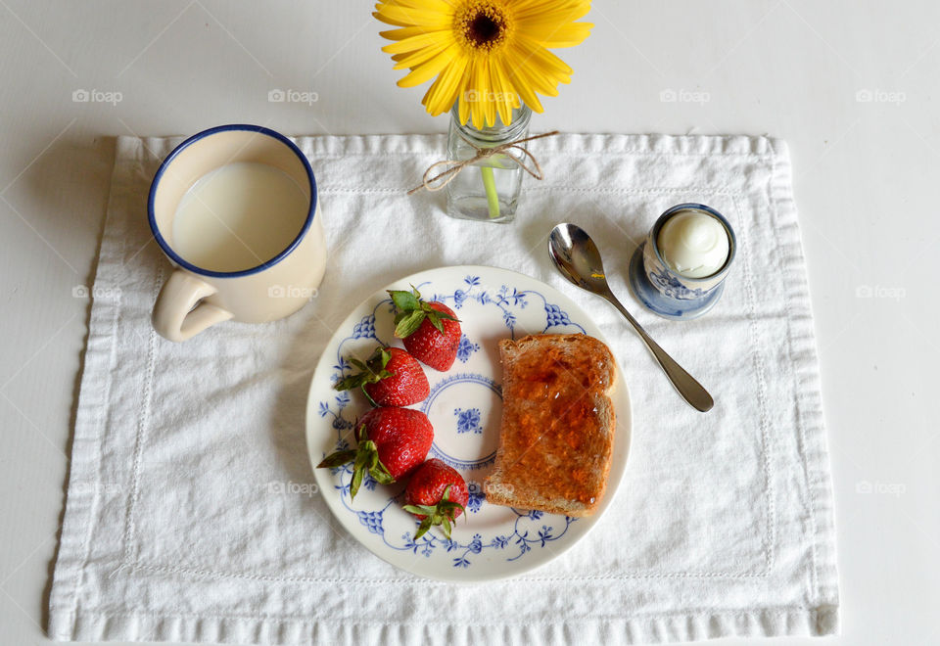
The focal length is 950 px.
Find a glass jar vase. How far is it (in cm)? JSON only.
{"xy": [489, 172], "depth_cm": 56.8}
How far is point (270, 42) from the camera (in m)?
0.650
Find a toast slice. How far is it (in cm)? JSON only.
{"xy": [554, 424], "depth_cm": 56.0}
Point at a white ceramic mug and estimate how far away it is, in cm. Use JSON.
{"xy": [247, 285], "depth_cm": 52.4}
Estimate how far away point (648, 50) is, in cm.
65.9
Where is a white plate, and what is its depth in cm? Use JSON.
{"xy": [453, 428], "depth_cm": 57.1}
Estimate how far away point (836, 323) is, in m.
0.618
